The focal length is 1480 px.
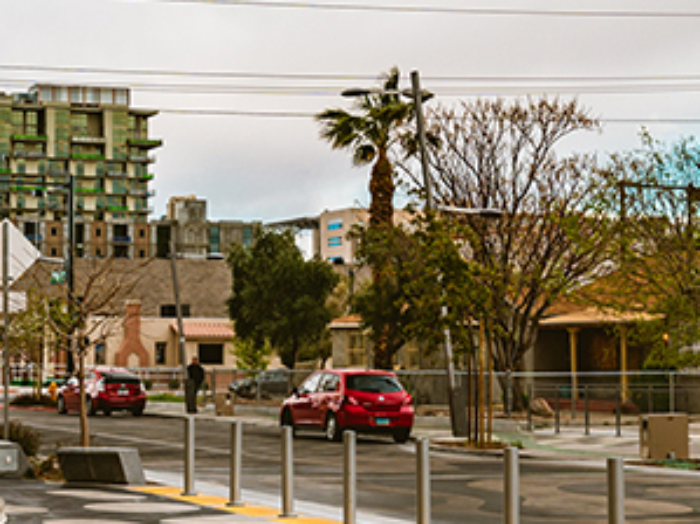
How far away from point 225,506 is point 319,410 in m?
19.0

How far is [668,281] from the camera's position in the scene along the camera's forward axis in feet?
102

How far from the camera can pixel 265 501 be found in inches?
834

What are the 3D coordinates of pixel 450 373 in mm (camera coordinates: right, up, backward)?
(2576, -2904, -39373)

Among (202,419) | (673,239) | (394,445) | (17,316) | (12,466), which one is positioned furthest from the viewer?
(17,316)

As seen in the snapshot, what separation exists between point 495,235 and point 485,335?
25.0ft

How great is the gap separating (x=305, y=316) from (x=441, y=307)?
137ft

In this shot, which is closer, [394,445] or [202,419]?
[394,445]

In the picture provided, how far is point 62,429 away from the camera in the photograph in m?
43.3

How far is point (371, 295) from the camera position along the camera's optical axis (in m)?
57.0

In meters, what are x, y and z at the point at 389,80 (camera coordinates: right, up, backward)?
(1.30, 6.13, -50.34)

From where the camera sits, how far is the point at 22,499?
20.0m

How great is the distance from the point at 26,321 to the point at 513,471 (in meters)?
43.7

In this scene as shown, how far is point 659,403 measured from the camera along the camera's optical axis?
48.2 m

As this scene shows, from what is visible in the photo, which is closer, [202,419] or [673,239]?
[673,239]

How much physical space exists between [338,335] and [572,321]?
70.8 ft

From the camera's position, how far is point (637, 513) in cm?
2057

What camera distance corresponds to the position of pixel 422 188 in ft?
141

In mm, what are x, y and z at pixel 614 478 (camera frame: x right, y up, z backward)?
(2164, -1793, -12676)

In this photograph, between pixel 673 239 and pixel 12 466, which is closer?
pixel 12 466

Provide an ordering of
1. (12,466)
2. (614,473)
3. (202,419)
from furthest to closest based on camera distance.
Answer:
(202,419), (12,466), (614,473)

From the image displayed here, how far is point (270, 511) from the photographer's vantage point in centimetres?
1945

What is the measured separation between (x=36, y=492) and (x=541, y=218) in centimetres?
2528
